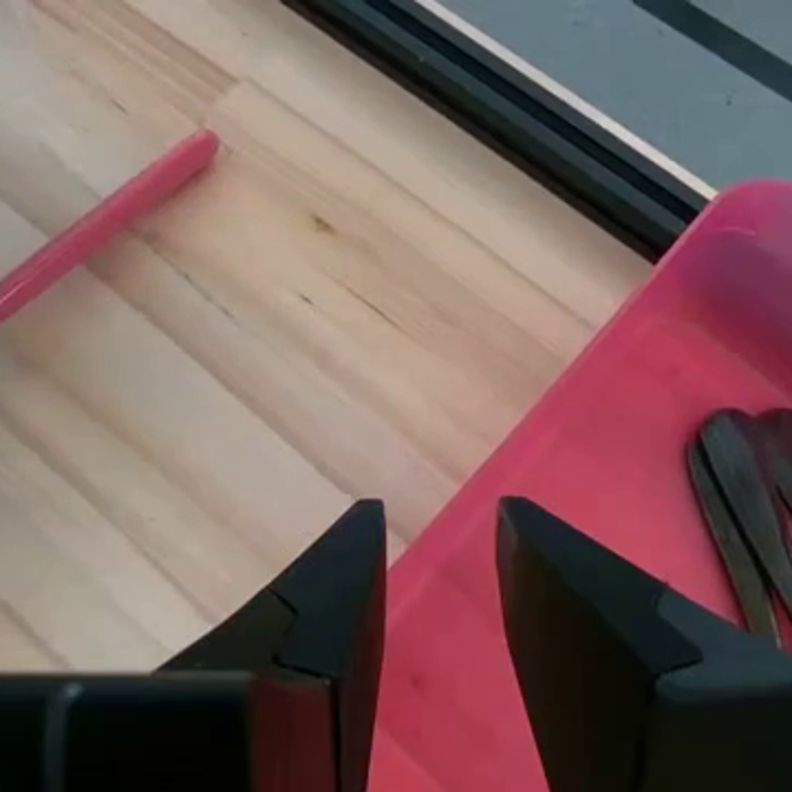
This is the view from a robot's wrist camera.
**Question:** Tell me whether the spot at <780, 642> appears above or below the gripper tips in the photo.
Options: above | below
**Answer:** below

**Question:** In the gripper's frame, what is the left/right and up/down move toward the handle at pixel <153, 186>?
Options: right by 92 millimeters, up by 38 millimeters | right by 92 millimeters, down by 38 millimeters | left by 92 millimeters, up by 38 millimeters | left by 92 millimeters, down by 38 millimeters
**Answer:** left by 92 millimeters, up by 38 millimeters

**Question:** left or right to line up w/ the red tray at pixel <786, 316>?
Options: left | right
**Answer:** right

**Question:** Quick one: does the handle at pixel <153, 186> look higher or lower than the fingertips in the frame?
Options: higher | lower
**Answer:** higher

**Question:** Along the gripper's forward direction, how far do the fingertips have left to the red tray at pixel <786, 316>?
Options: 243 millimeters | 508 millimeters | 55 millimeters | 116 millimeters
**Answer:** 116 millimeters

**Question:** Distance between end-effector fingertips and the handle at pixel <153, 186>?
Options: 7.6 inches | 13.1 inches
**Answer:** 7.6 inches

